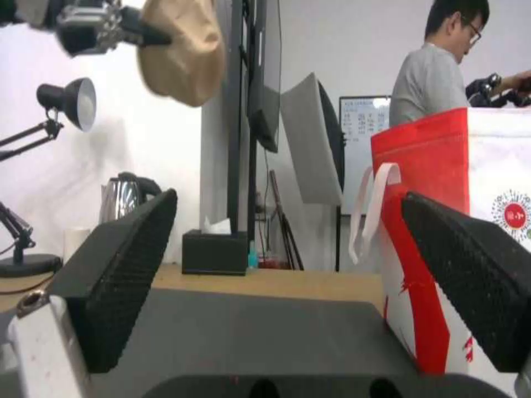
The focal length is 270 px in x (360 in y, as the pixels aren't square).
The distance from the camera to the metal kettle near (126, 191) is 86cm.
Physically, the black tissue box near (209, 253) is about 20cm in length.
The metal kettle near (126, 191) and the black tissue box near (209, 253) are 30cm apart.
Of the black tissue box near (209, 253) and the bag near (463, 158), the one in front from the camera's view is the bag.
